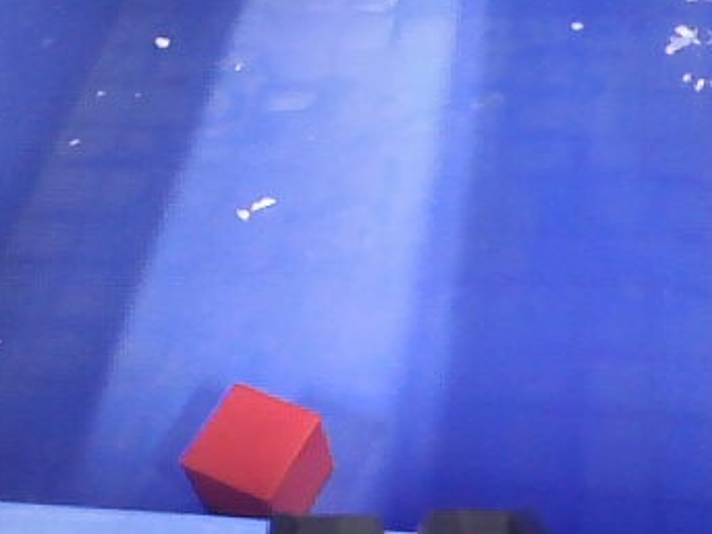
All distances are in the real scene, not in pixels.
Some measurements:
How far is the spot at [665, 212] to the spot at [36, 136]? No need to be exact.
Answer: 29cm
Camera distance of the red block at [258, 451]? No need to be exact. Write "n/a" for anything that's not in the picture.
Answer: 33cm
